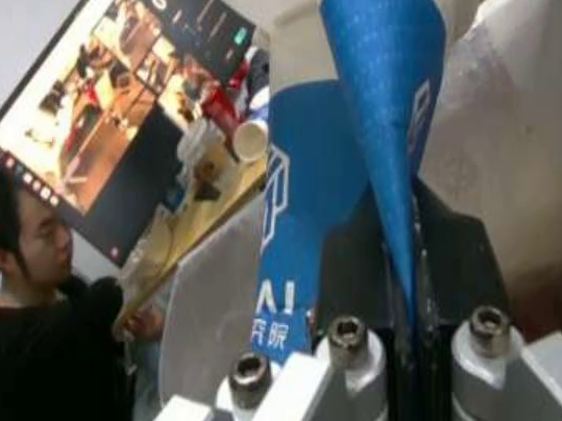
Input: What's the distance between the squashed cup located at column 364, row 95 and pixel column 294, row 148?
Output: About 4.9 cm
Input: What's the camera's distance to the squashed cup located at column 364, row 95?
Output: About 12.3 cm
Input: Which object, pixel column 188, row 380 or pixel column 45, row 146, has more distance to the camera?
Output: Pixel column 45, row 146
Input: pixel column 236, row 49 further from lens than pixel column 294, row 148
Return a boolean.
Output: True
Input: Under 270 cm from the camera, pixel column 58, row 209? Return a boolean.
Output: True
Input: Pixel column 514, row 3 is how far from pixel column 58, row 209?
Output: About 114.1 cm
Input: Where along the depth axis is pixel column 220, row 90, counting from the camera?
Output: About 123.6 cm
